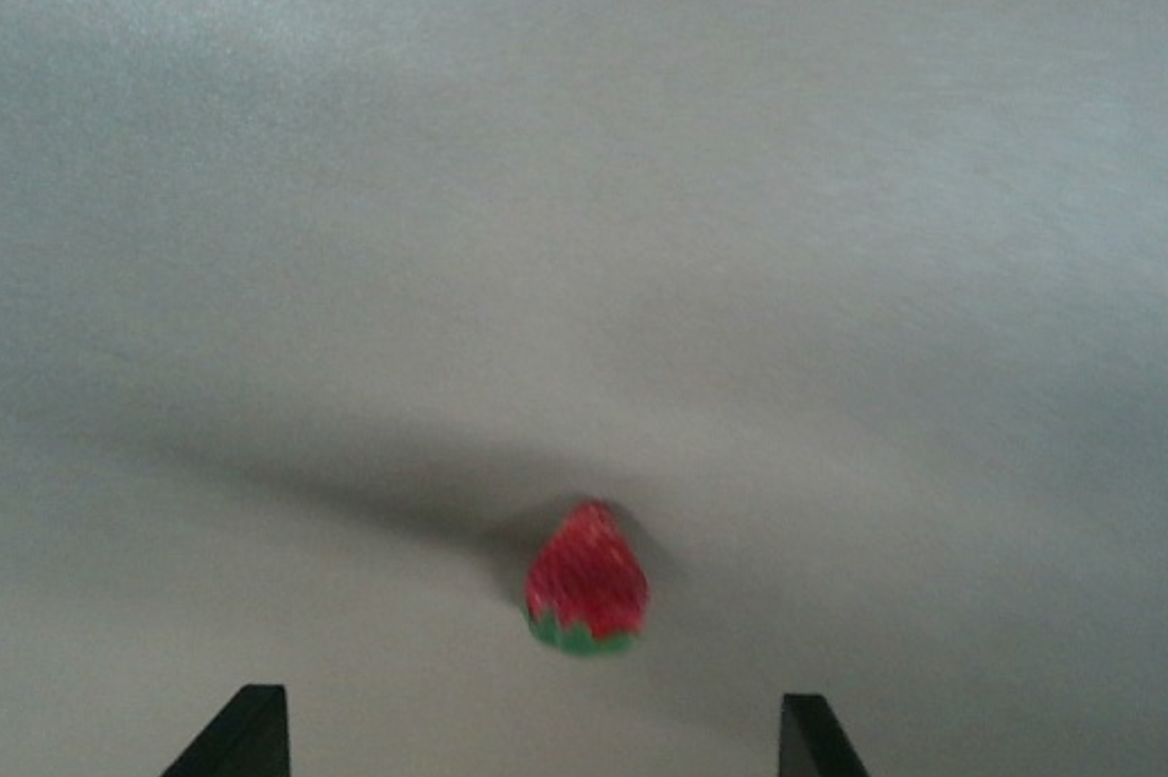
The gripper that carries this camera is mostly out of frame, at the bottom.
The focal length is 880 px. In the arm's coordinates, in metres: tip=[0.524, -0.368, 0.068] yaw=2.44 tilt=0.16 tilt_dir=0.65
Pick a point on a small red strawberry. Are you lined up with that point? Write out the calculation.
Small red strawberry: pixel (586, 579)
Spot straight below the gripper: (554, 617)
Gap right in the picture ≈ 0.009 m
Gap up in the picture ≈ 0.010 m
Picture right, in the arm's axes = (cos(yaw), sin(yaw)) = (cos(2.44), sin(2.44)) = (-0.764, 0.645)
Picture up, in the arm's axes = (-sin(yaw), cos(yaw)) = (-0.645, -0.764)
Move = gap right × picture right + gap up × picture up = 0.009 × (-0.764, 0.645) + 0.010 × (-0.645, -0.764) = (-0.013, -0.002) m
New position = tip + move = (0.524, -0.368) + (-0.013, -0.002) = (0.511, -0.370) m
Length of the move = √((-0.013)² + (-0.002)²) = 0.013 m
Lined up (within 0.02 m)? 0.013 < 0.02, so yes
